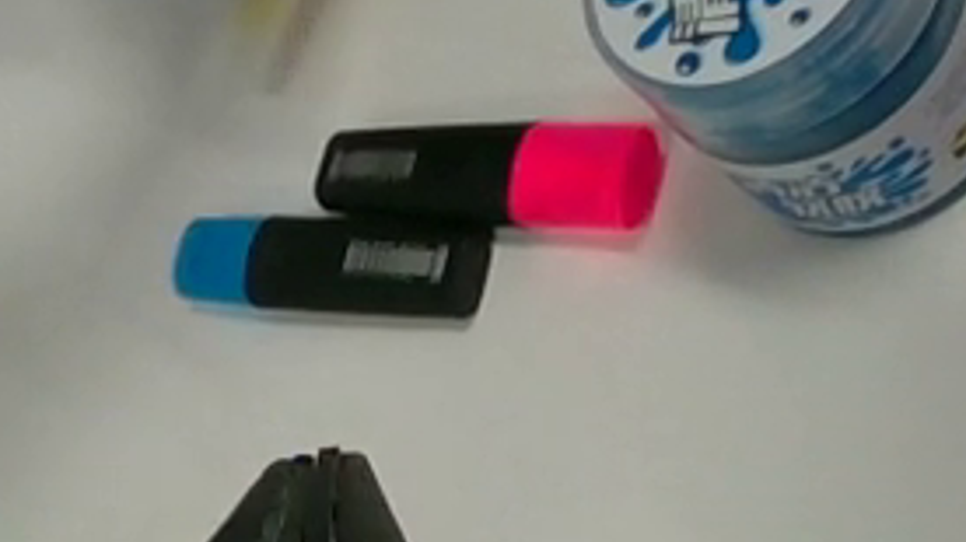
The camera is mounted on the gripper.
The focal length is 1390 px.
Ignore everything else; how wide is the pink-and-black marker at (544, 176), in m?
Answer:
0.025 m
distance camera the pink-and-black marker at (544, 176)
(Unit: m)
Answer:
0.330 m
